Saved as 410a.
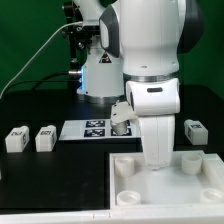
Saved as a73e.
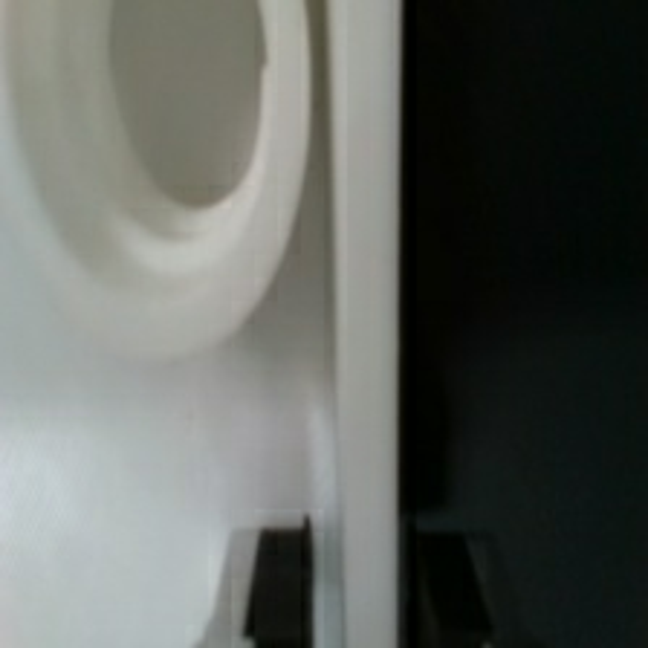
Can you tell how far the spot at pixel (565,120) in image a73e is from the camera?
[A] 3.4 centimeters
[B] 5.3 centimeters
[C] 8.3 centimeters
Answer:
C
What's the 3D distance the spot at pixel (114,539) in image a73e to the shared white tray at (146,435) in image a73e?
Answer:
1.6 centimeters
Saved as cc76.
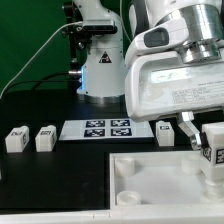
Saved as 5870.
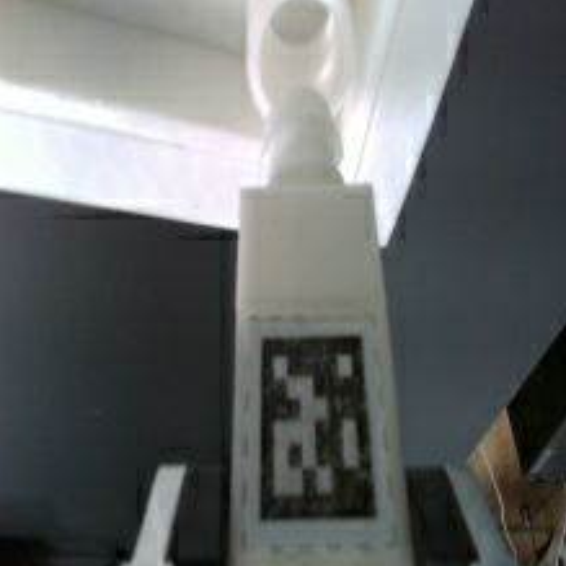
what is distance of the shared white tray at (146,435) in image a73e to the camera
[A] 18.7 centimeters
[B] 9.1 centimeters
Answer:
B
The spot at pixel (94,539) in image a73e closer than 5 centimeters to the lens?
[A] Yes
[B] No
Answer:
B
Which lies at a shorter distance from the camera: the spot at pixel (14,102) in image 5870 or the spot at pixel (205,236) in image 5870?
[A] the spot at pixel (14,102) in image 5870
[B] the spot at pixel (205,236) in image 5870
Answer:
A
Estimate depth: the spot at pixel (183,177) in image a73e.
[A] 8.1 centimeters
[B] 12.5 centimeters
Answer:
A
